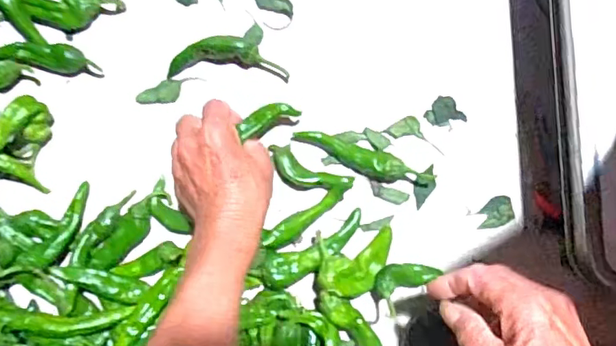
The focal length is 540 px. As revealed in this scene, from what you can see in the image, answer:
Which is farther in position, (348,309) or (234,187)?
(348,309)

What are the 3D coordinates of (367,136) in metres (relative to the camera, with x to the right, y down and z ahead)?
(0.055, -0.034, 0.501)

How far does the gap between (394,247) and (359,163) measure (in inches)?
3.32

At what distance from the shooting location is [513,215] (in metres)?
0.487

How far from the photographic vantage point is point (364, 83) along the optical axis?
0.513m

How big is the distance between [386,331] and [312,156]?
17.5cm

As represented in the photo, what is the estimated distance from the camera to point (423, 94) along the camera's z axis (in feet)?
1.655

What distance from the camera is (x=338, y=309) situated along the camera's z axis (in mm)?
457

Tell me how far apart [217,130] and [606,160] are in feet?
0.961

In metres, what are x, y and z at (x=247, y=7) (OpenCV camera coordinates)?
(-0.058, -0.159, 0.518)

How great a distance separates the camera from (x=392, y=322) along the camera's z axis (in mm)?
498

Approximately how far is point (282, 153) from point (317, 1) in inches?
6.03

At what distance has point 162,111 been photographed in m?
0.520

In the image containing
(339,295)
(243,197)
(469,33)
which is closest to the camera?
(243,197)

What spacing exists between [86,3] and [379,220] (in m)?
0.349

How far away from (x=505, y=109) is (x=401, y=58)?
0.107 metres

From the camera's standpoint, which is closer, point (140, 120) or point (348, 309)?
point (348, 309)

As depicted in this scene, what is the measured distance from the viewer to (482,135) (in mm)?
495

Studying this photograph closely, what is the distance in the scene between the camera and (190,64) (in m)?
0.518

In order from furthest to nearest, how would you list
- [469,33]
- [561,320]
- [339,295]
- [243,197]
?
[469,33] → [339,295] → [243,197] → [561,320]

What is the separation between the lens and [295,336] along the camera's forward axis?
465mm

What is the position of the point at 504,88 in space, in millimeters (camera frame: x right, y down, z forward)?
(181, -78, 496)

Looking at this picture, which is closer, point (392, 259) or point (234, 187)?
point (234, 187)
